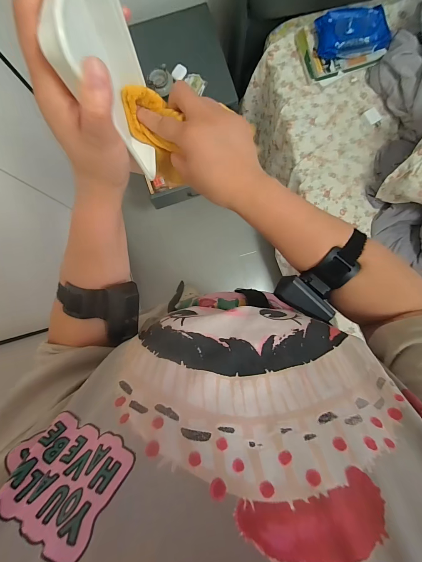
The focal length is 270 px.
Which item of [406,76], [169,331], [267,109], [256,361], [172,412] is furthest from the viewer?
[267,109]

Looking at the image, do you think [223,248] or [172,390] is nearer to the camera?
[172,390]

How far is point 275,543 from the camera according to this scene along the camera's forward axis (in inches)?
5.83

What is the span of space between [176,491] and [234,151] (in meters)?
0.287

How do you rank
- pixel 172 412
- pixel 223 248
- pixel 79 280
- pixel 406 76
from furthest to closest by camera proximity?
pixel 223 248 > pixel 406 76 > pixel 79 280 > pixel 172 412

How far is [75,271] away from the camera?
0.293m

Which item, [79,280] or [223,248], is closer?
[79,280]

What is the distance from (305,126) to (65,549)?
1.150 metres

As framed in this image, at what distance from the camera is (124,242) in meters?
0.313

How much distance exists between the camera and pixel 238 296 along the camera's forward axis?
1.397 feet

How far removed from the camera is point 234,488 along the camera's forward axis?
16.5 centimetres

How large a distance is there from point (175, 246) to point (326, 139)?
0.822m

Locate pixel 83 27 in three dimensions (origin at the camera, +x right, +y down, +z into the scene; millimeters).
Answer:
(-105, -209, 222)

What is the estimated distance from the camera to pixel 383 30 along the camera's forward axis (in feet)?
2.964

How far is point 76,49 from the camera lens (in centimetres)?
23.3

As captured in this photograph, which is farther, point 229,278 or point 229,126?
point 229,278

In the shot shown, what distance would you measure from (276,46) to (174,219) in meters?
0.784

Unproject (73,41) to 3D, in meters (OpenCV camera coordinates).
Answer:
(-0.115, -0.201, 0.226)

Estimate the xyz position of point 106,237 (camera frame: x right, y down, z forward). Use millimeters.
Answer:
(-111, -46, 284)

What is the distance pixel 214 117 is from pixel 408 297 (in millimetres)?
270

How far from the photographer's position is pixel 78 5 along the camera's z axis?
208mm

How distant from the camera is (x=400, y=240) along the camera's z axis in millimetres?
925

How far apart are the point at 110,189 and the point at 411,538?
31.9cm
